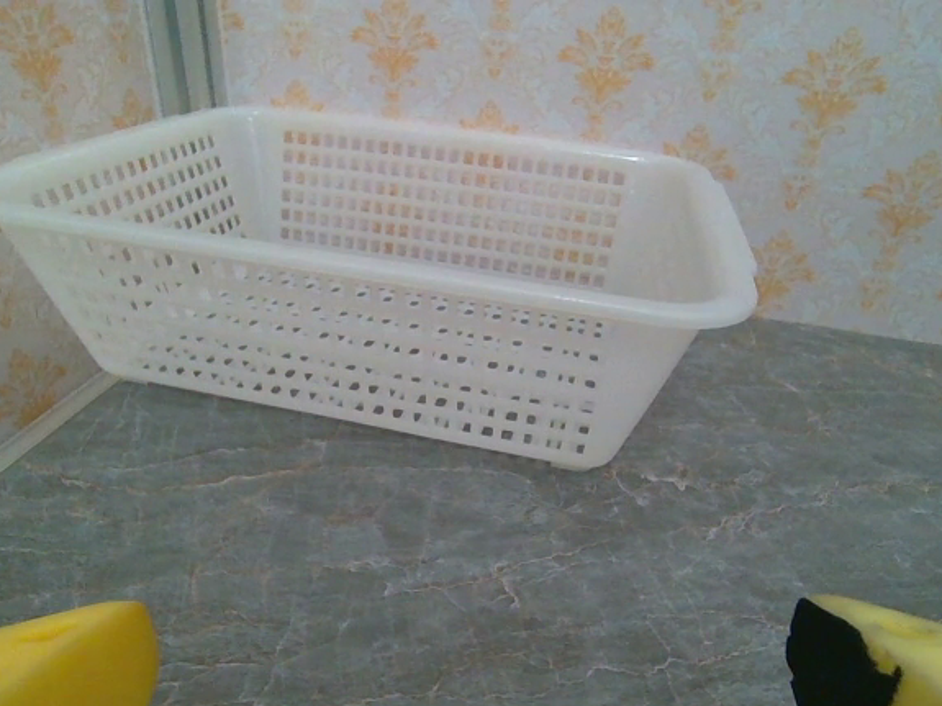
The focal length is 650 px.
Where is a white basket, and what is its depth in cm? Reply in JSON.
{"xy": [487, 290], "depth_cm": 22.8}
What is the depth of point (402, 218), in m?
0.476
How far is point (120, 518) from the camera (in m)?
0.264
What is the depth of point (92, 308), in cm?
30.0
